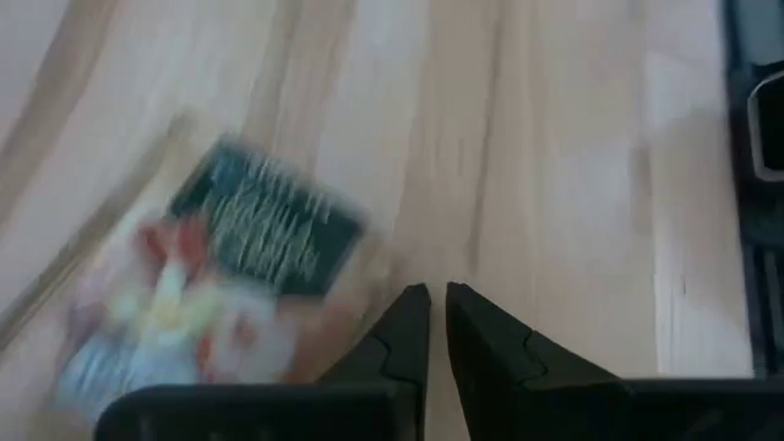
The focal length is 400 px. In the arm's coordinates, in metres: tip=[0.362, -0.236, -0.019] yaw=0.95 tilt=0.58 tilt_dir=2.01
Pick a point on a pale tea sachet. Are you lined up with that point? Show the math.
Pale tea sachet: pixel (234, 276)
Spot straight below the gripper: (432, 294)
Offset right in the picture ≈ -0.051 m
Offset up in the picture ≈ 0.004 m
Picture right, in the arm's axes = (cos(yaw), sin(yaw)) = (cos(0.95), sin(0.95)) = (0.582, 0.813)
Picture up, in the arm's axes = (-sin(yaw), cos(yaw)) = (-0.813, 0.582)
Move = offset right × picture right + offset up × picture up = -0.051 × (0.582, 0.813) + 0.004 × (-0.813, 0.582) = (-0.033, -0.039) m
Goal = tip + move = (0.362, -0.236) + (-0.033, -0.039) = (0.329, -0.275) m
Distance to move = √((-0.033)² + (-0.039)²) = 0.051 m
Lined up (within 0.02 m)? 0.051 ≥ 0.02, so no
